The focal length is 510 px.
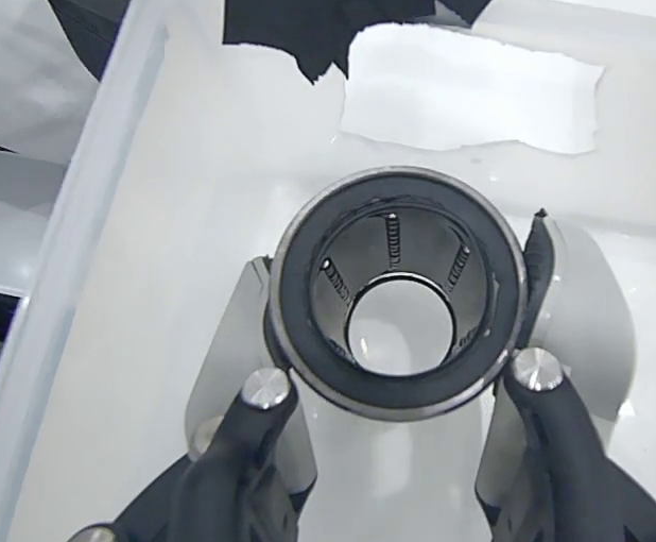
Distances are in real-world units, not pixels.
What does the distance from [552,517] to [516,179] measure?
13.3 cm

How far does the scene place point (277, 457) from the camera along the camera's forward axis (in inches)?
3.50

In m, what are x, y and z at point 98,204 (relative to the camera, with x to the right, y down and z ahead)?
(-0.048, -0.014, 0.115)

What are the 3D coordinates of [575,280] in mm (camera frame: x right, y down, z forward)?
(48, 2, 94)

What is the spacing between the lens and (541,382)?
83 mm

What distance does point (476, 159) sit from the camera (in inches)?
6.66

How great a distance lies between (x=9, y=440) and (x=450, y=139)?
136 millimetres

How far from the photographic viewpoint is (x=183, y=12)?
129mm

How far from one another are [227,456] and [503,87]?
0.366ft

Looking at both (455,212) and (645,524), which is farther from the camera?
(455,212)

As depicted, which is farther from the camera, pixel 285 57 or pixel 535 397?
pixel 285 57

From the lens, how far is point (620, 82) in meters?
0.117

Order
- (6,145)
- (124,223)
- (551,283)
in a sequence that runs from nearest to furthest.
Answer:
(551,283) < (124,223) < (6,145)

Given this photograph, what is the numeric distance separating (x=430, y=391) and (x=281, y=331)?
32 millimetres

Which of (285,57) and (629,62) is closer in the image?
(629,62)

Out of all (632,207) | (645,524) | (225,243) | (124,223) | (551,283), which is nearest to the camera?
(645,524)

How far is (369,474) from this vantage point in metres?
0.181

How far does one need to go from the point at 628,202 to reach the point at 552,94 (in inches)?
2.68

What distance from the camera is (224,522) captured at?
2.84 inches

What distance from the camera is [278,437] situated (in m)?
0.088

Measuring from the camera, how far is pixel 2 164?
53.7 cm

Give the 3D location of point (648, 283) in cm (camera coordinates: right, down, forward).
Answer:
(12.4, 0.5, 18.1)

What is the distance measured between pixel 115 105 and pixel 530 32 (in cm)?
9.5
